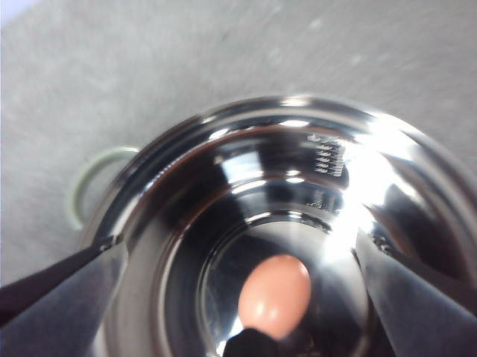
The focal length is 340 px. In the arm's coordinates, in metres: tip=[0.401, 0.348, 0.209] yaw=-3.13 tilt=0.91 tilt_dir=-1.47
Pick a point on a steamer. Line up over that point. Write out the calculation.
Steamer: at (328, 171)
Where the gripper would land: (259, 293)
Error right in the image ≈ 0.054 m
Error up in the image ≈ 0.086 m
Image right, in the arm's axes = (cos(yaw), sin(yaw)) = (cos(-3.13), sin(-3.13)) = (-1.000, -0.012)
Image up, in the arm's axes = (-sin(yaw), cos(yaw)) = (0.012, -1.000)
Move = error right × image right + error up × image up = 0.054 × (-1.000, -0.012) + 0.086 × (0.012, -1.000) = (-0.053, -0.087) m
New position = tip + move = (0.401, 0.348) + (-0.053, -0.087) = (0.348, 0.261) m
Length of the move = √((-0.053)² + (-0.087)²) = 0.102 m
Lined up to begin with (within 0.02 m)? 0.102 ≥ 0.02, so no
